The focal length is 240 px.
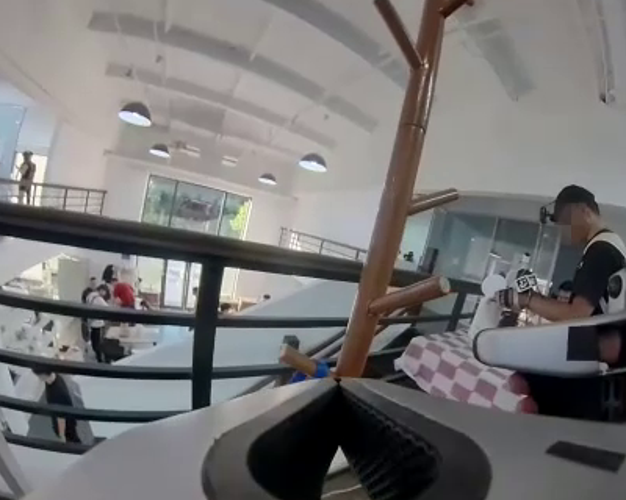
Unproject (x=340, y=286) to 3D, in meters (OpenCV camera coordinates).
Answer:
(0.314, 0.428, 2.695)

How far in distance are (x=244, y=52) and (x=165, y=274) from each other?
539.2cm

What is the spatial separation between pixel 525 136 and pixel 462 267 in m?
2.89

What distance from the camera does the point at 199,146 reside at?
561.4cm

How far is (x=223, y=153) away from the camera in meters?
6.04

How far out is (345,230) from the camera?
16.746 ft

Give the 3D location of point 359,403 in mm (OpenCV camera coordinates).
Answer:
(18, 62, 82)

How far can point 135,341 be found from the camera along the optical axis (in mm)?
3580

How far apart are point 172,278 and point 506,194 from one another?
7285mm

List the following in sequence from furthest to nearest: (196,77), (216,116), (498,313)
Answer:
(216,116) → (196,77) → (498,313)

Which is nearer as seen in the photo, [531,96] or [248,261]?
[248,261]

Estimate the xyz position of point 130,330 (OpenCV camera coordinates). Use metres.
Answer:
(-3.479, 1.461, 3.778)

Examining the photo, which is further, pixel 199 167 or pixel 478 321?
pixel 199 167

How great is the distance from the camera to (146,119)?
2.79 meters

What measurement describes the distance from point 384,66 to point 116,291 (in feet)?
19.24

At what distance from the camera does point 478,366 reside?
2.370 feet

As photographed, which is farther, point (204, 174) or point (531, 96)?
point (204, 174)

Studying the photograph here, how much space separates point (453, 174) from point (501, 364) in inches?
146.06

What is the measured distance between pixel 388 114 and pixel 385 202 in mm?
4709

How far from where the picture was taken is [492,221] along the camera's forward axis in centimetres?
388.8

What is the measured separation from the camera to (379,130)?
14.402 feet

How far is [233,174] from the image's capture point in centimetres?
631.1

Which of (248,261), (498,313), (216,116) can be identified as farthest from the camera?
(216,116)
